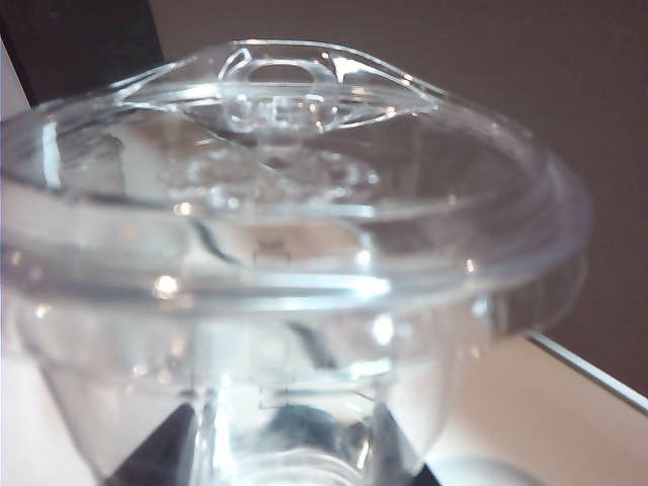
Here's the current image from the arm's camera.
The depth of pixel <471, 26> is 0.28 metres.
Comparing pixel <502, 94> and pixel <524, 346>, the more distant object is pixel <524, 346>.
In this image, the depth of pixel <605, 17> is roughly 0.22 metres.
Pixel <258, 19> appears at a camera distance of 0.50 metres.
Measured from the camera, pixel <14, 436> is 0.32 metres away.
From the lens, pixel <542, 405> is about 0.31 metres away.
